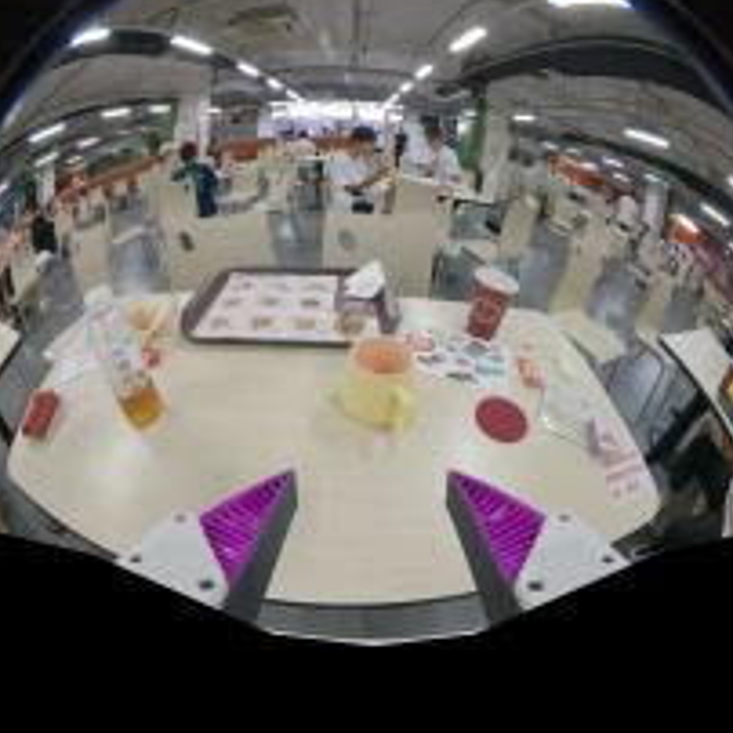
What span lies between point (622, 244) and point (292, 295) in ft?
14.803

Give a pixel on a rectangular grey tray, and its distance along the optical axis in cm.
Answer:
[208,324], 56.2 cm

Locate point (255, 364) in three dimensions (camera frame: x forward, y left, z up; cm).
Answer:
(49.9, 18.1, 0.2)

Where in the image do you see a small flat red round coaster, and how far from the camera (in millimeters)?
[502,419], 446 millimeters

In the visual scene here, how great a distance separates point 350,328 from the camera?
0.585 metres

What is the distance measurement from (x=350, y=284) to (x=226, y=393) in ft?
1.235

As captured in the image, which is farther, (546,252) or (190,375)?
(546,252)

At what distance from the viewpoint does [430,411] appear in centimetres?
45.2

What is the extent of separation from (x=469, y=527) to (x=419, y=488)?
0.867 feet

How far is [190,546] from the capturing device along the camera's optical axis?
7.5 cm

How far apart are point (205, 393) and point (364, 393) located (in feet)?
0.812

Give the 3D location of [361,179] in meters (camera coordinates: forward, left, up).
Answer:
(2.252, 0.052, 1.509)

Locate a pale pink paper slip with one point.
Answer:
(618, 462)

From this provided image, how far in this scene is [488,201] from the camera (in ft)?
6.713

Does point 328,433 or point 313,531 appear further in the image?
point 328,433

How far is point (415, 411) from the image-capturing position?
0.372 m

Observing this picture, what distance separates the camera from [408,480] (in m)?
0.364

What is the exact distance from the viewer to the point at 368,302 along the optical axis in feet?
2.163

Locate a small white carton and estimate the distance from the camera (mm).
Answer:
[368, 281], 688 mm

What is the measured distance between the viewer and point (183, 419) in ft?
1.299

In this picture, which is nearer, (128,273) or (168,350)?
(168,350)
